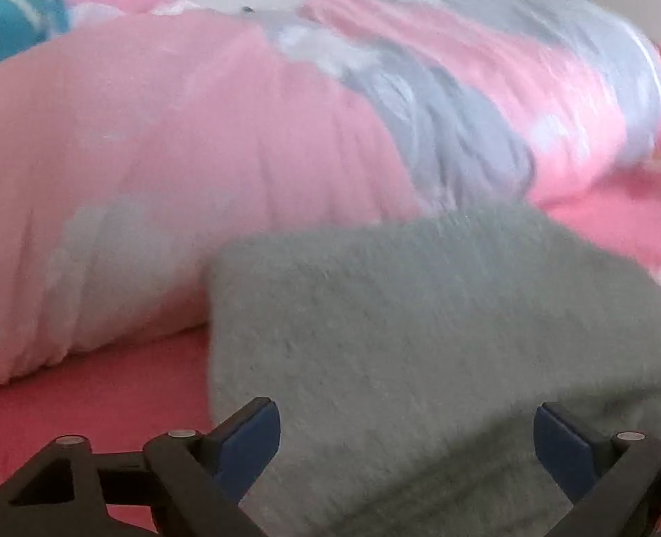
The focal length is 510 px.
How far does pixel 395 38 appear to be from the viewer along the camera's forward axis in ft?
1.834

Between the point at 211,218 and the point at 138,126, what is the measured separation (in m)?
0.085

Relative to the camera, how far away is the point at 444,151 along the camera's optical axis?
45.1 centimetres

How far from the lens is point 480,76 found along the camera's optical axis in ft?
1.674

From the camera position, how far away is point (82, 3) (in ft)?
1.319

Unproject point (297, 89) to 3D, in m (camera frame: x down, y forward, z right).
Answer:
(-0.148, 0.409, -0.030)

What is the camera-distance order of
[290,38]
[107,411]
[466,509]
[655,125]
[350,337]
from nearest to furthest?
[466,509], [350,337], [107,411], [290,38], [655,125]

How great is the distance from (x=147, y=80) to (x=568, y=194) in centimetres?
49.0

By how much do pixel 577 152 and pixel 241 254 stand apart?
422mm

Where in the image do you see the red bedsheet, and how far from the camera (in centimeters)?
[26, 420], 26.8 centimeters

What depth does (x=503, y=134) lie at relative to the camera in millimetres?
473

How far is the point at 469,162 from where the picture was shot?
18.21 inches

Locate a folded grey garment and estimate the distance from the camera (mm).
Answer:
[440, 331], 226 mm

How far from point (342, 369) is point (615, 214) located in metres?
0.500

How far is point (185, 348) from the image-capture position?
346mm

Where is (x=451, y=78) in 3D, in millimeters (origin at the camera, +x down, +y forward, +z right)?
(-195, 487, 119)

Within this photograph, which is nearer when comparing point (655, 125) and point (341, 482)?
point (341, 482)

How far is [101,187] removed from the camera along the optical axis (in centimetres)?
30.9
